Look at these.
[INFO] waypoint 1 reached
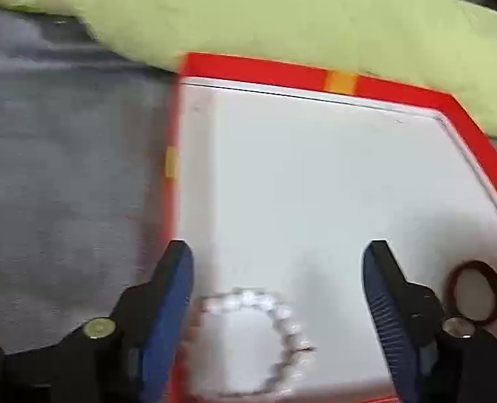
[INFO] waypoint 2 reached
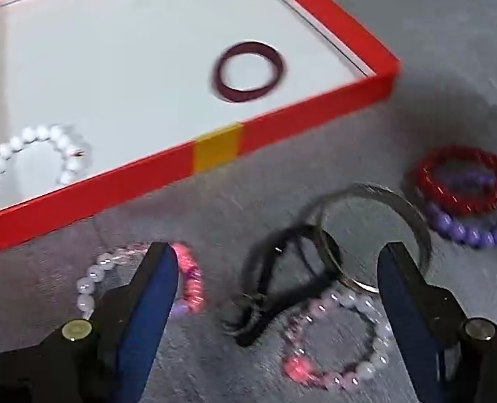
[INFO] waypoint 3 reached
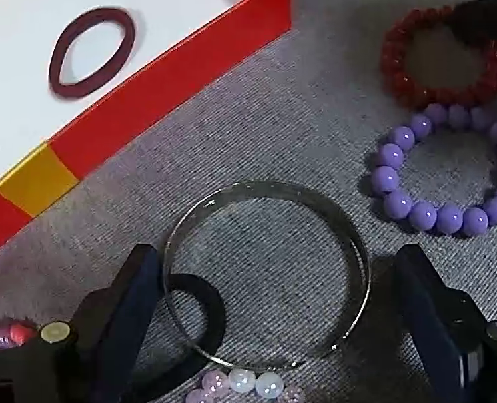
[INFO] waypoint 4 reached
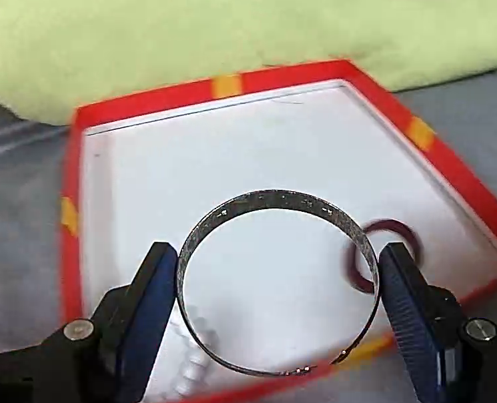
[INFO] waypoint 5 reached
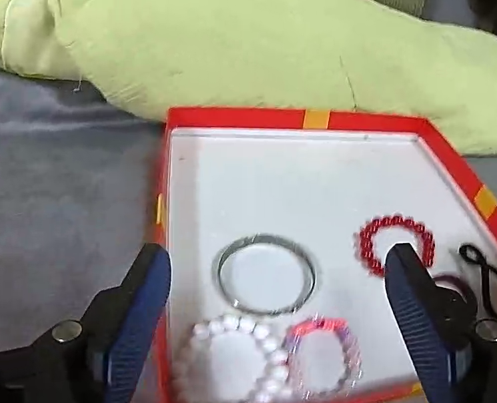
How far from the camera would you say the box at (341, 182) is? roughly 34.4 cm
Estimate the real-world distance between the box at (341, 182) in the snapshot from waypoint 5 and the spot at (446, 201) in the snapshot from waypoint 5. roughly 10.0 cm
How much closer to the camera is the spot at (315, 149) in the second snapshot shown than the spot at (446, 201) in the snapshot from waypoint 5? 10.7 cm
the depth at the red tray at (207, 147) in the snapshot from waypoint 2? roughly 20.4 cm
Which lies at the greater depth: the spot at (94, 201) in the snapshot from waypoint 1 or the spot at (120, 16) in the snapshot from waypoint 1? the spot at (120, 16) in the snapshot from waypoint 1
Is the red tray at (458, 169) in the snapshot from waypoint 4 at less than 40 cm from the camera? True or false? true
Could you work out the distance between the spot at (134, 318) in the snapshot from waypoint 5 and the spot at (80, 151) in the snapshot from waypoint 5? roughly 30.0 cm
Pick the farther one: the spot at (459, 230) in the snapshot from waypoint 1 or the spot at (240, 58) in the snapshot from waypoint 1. the spot at (240, 58) in the snapshot from waypoint 1
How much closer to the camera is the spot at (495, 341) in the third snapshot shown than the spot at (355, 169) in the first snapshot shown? 22.5 cm
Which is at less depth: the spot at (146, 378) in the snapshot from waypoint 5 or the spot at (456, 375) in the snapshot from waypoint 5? the spot at (456, 375) in the snapshot from waypoint 5
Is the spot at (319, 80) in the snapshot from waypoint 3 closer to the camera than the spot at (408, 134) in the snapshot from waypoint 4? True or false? true
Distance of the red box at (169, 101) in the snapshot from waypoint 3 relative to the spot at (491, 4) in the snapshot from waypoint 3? roughly 14.0 cm
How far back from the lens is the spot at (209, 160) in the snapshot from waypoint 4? roughly 31.8 cm
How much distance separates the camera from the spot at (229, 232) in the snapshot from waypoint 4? roughly 26.6 cm
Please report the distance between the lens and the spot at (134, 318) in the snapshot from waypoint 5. roughly 8.9 cm
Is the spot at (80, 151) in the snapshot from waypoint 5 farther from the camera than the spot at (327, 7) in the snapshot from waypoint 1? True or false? true
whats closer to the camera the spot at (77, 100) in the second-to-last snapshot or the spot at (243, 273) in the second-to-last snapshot the spot at (243, 273) in the second-to-last snapshot
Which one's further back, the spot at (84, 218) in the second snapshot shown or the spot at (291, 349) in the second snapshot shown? the spot at (84, 218) in the second snapshot shown
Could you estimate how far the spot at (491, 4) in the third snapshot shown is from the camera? roughly 13.1 cm
